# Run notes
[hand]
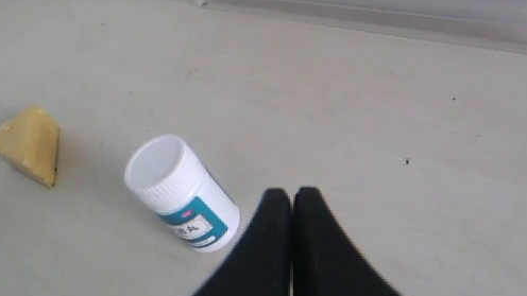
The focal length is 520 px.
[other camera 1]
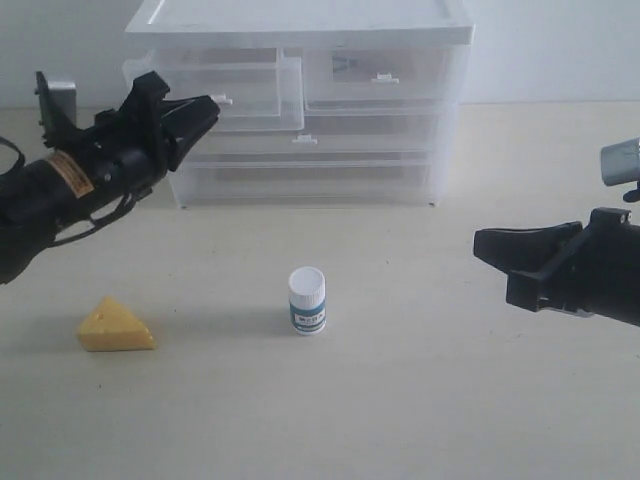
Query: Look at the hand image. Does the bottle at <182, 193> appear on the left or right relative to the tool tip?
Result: Left.
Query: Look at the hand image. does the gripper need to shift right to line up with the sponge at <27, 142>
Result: No.
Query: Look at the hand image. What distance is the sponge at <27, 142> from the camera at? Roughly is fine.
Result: 41 centimeters.
